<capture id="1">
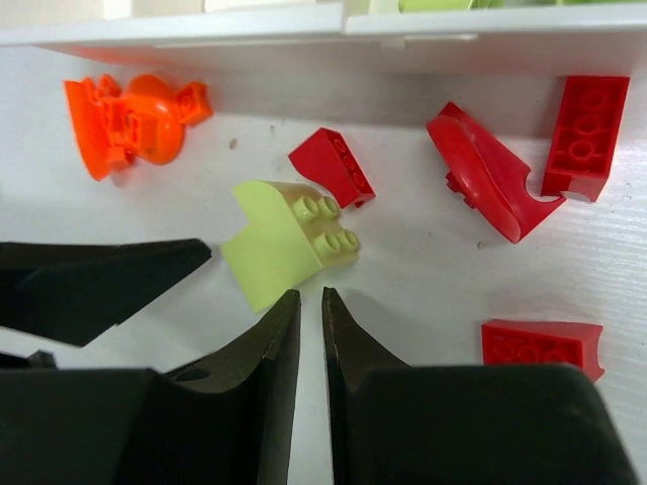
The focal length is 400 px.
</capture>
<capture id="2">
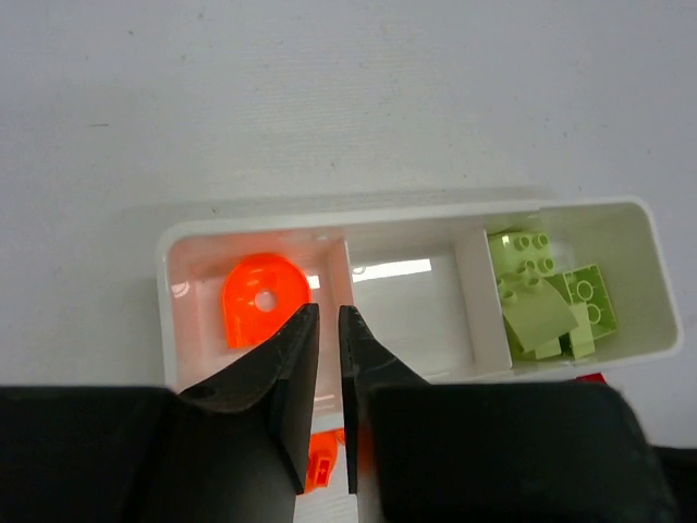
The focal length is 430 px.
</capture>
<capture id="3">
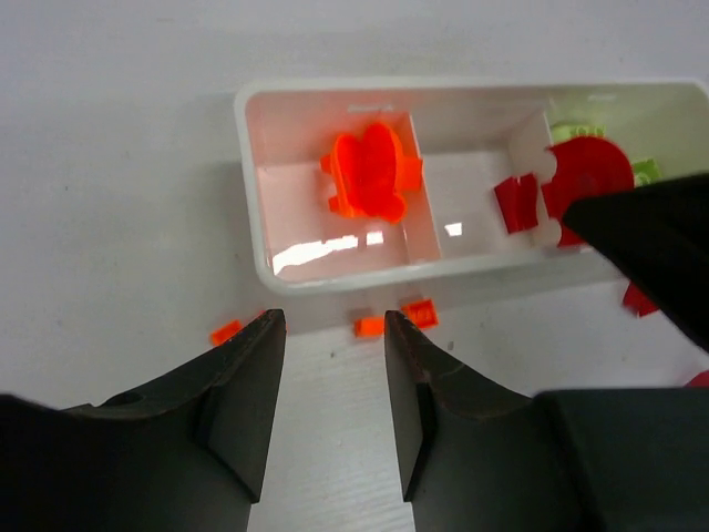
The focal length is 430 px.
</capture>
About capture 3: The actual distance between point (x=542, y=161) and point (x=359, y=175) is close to 4 inches.
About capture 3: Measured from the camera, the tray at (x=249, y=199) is 7 inches away.
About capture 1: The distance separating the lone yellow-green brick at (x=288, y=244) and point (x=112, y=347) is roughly 7 inches.
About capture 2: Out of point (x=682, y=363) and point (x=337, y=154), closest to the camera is point (x=337, y=154).
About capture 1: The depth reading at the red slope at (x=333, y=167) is 6 inches.
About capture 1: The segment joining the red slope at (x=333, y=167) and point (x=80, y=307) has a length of 5 inches.
